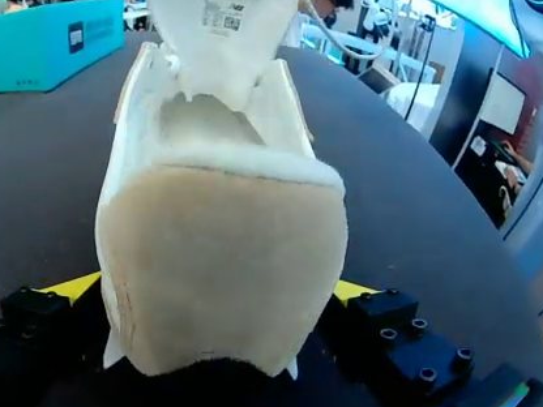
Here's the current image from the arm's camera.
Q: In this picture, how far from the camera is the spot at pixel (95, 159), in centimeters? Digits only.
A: 21.1
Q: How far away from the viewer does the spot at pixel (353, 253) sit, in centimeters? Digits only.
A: 20.4
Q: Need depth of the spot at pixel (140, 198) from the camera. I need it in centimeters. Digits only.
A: 4.6
